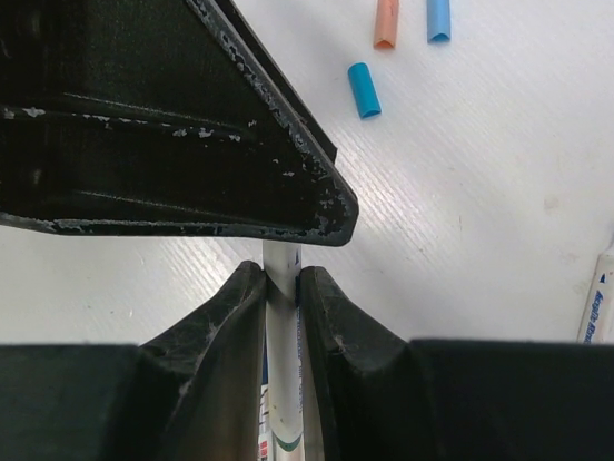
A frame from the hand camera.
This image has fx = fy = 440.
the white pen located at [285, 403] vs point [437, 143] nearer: The white pen located at [285, 403]
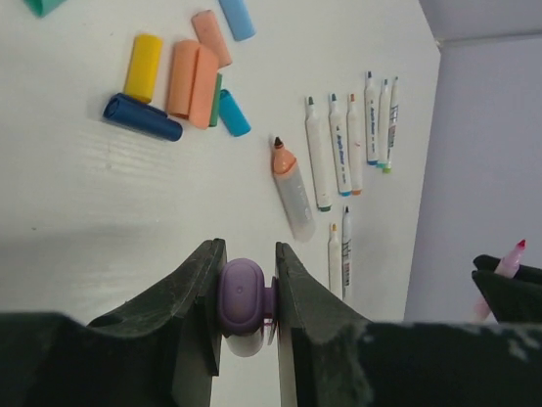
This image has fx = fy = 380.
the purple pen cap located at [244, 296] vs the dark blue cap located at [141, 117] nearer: The purple pen cap
